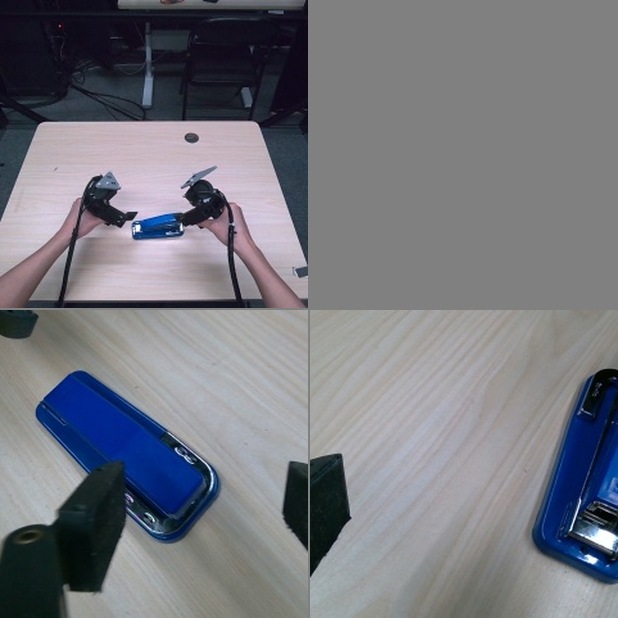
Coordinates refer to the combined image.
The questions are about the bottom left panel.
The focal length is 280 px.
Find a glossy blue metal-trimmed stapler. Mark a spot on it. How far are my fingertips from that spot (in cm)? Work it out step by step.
Where the fingertips would meet: pixel (203, 479), depth ≈ 11.2 cm
Glossy blue metal-trimmed stapler: pixel (125, 451), depth ≈ 17.1 cm
Ahead = object depth − fingertip depth = 17.1 − 11.2 = 5.9 cm
Right of the fingertips ≈ -4.3 cm
Down from the fingertips ≈ -1.4 cm
Straight-line distance = √(ahead² + right² + down²) = √(5.9² + (-4.3)² + (-1.4)²) = 7.4 cm
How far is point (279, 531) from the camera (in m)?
0.172
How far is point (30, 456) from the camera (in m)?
0.194
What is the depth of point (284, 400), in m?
0.196
